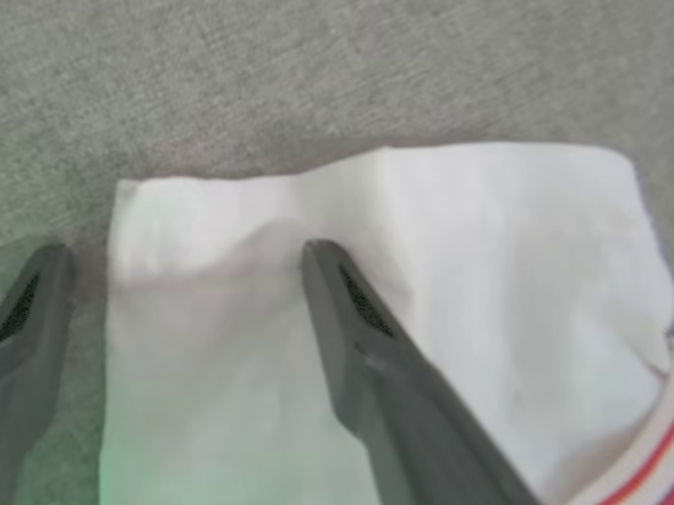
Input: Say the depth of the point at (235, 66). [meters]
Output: Around 0.127 m.
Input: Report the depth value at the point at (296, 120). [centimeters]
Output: It's about 13.3 cm away.
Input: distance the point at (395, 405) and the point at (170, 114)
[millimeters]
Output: About 73 mm apart.
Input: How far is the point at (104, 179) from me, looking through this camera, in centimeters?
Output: Its depth is about 11.4 cm.
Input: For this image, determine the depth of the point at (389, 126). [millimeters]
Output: That's 144 mm.
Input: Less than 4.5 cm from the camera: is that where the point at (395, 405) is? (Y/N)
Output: N
